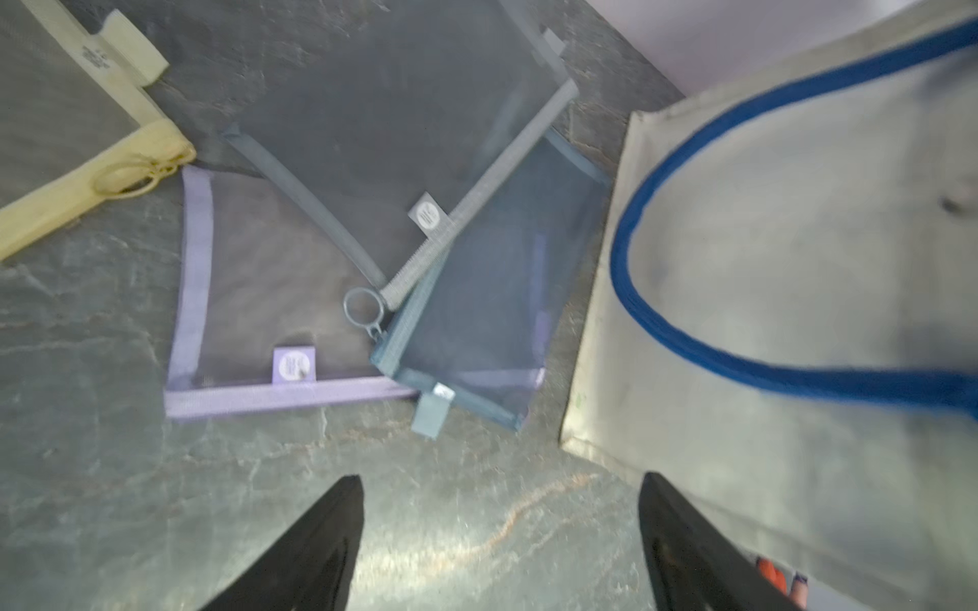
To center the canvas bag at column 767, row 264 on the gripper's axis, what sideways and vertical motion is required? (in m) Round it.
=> Go 0.15 m right and 0.02 m up.
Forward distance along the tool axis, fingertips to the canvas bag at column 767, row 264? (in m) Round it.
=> 0.11 m or so.
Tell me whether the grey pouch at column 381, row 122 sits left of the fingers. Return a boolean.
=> True
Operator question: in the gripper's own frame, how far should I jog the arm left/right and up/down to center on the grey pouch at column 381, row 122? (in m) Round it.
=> It's 0.07 m left and 0.08 m up in the gripper's frame.
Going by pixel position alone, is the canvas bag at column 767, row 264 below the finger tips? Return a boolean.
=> False.
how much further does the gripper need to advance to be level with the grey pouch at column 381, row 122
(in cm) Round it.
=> About 19 cm along the axis.
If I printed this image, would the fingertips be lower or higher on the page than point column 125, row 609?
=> The fingertips are higher in the image.
